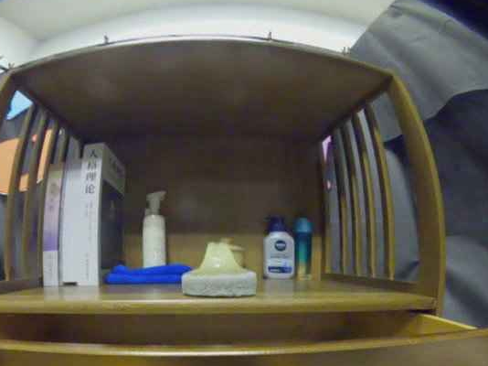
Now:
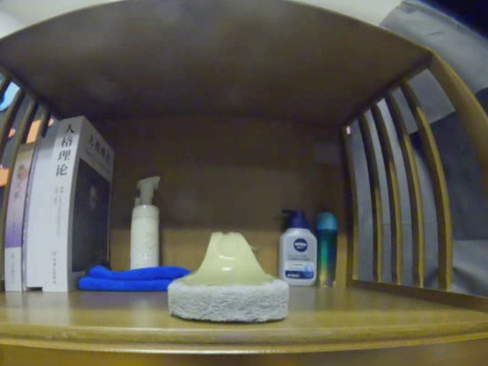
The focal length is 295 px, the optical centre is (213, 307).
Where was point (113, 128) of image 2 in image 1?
[125, 149]
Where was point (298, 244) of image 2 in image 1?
[278, 245]
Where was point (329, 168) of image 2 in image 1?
[306, 179]
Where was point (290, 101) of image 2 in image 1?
[272, 123]
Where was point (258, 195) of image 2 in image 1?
[246, 204]
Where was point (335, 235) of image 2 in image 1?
[310, 236]
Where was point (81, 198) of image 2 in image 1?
[104, 211]
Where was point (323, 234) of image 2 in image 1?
[300, 236]
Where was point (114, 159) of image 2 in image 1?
[126, 176]
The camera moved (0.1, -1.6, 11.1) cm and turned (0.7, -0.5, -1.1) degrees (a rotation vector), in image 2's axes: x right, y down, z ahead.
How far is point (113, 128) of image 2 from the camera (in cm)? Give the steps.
In image 1: (125, 149)
Lens distortion: too large to triangulate
Depth ≈ 42.3 cm
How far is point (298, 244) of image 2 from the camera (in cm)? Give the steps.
In image 1: (278, 245)
Lens distortion: too large to triangulate
Depth ≈ 42.9 cm
